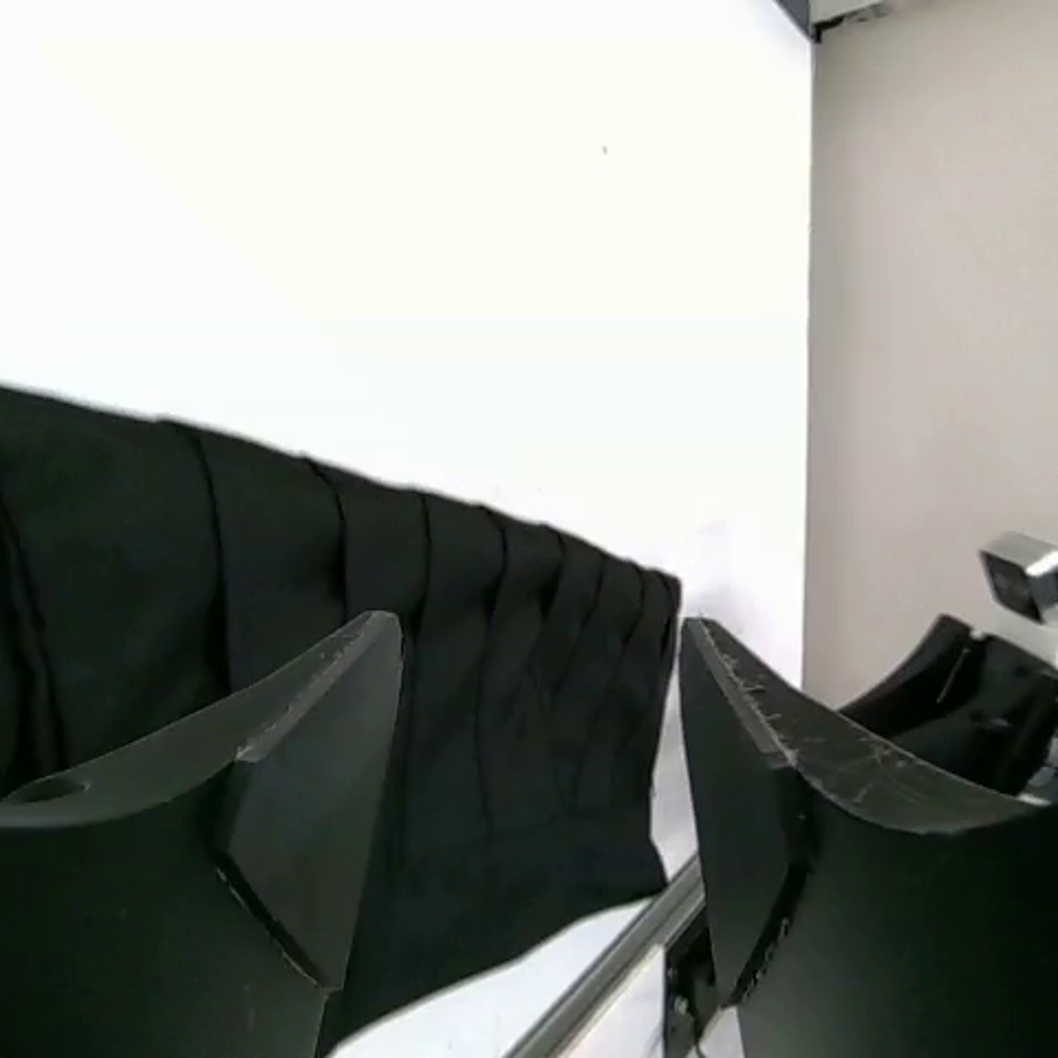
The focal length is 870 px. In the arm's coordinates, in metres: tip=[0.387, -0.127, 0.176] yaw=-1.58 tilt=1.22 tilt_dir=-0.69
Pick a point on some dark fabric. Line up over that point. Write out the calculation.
Dark fabric: pixel (95, 571)
Going straight down, the gripper lands at: (64, 581)
Gap right in the image ≈ 0.009 m
Gap up in the image ≈ 0.002 m
Image right, in the arm's axes = (cos(yaw), sin(yaw)) = (cos(-1.58), sin(-1.58)) = (-0.009, -1.000)
Image up, in the arm's axes = (-sin(yaw), cos(yaw)) = (1.000, -0.009)
Move = gap right × image right + gap up × image up = 0.009 × (-0.009, -1.000) + 0.002 × (1.000, -0.009) = (0.002, -0.009) m
Target = tip + move = (0.387, -0.127) + (0.002, -0.009) = (0.389, -0.136) m
Length of the move = √(0.002² + (-0.009)²) = 0.009 m
Lined up before the move (within 0.02 m)? 0.009 < 0.02, so yes
